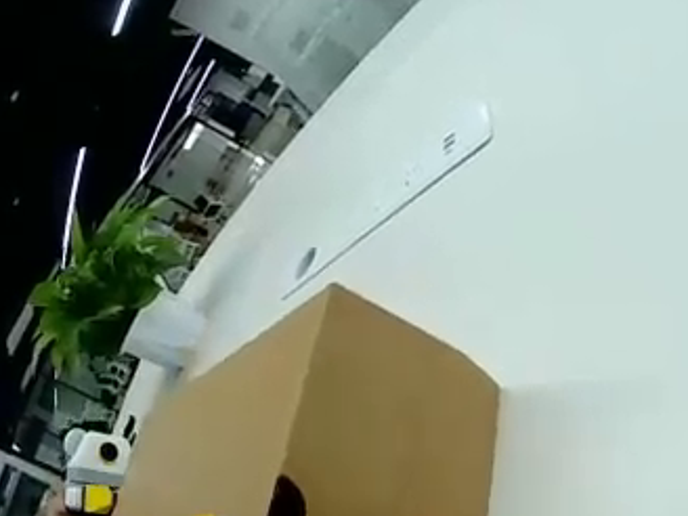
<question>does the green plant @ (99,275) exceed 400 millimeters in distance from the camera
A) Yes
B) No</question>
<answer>A)</answer>
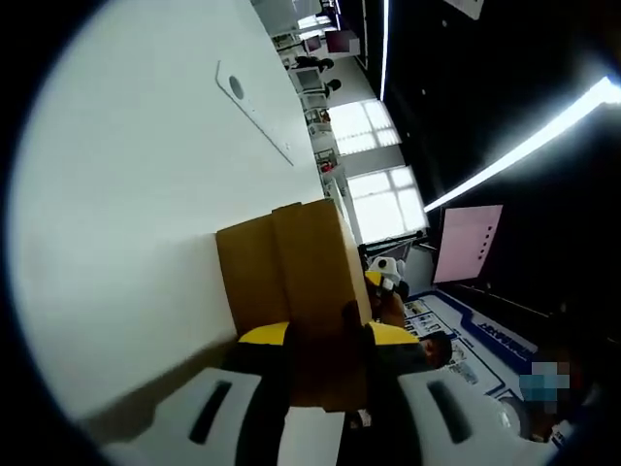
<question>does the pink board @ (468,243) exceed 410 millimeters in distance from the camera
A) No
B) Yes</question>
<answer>B)</answer>
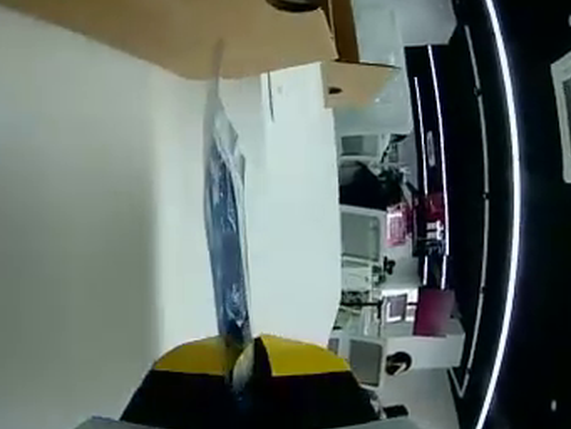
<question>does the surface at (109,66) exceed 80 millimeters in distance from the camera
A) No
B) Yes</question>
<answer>B)</answer>
